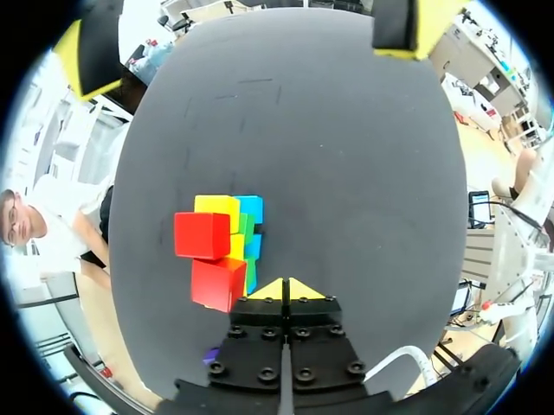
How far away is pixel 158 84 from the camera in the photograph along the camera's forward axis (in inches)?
10.61

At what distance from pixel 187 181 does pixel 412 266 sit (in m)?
0.34

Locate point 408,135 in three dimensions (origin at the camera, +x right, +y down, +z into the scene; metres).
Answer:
(0.186, -0.116, 0.213)

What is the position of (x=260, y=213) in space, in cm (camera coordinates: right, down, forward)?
(-2.9, 0.3, 21.1)

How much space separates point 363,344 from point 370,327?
32 mm

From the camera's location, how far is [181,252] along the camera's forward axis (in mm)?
106

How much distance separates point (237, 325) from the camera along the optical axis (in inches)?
2.70

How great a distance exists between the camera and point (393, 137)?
215 millimetres

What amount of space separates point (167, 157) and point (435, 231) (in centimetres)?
43.1

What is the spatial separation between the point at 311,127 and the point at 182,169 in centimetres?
19.7

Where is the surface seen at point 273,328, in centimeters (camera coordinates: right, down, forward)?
(-0.5, 5.2, 6.8)

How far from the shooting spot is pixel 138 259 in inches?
9.23

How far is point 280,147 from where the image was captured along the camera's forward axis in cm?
22.8

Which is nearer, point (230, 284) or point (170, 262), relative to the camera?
point (230, 284)

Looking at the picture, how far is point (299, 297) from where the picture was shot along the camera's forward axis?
8.8 cm

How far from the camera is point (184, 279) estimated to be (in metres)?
0.23

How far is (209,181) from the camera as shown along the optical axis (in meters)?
0.23

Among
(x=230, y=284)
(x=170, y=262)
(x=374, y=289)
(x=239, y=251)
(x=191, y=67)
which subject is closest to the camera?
(x=230, y=284)

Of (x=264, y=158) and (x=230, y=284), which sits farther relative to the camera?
(x=264, y=158)

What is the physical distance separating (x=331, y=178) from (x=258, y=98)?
0.17 metres

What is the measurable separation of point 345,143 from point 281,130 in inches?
3.46

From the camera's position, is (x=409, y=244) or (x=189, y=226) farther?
(x=409, y=244)

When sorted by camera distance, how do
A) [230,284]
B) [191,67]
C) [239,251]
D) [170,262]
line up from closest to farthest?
[230,284] → [239,251] → [170,262] → [191,67]
